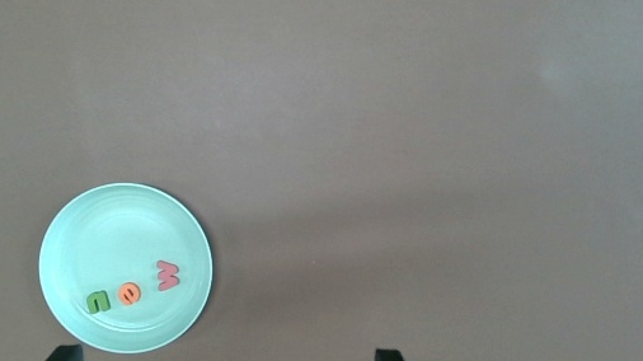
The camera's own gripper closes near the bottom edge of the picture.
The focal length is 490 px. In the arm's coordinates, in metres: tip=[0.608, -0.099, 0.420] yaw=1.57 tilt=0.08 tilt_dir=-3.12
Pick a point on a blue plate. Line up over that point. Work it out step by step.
Blue plate: at (126, 259)
Where the gripper would land: (254, 216)
Error right in the image ≈ -0.153 m
Error up in the image ≈ -0.050 m
Image right, in the arm's axes = (cos(yaw), sin(yaw)) = (cos(1.57), sin(1.57)) = (0.001, 1.000)
Image up, in the arm's axes = (-sin(yaw), cos(yaw)) = (-1.000, 0.001)
Move = error right * image right + error up * image up = -0.153 * (0.001, 1.000) + (-0.050) * (-1.000, 0.001) = (0.050, -0.153) m
New position = tip + move = (0.608, -0.099) + (0.050, -0.153) = (0.658, -0.252) m
Length of the move = sqrt(0.050^2 + (-0.153)^2) = 0.161 m
Lined up before moving (within 0.02 m)? 0.161 >= 0.02, so no
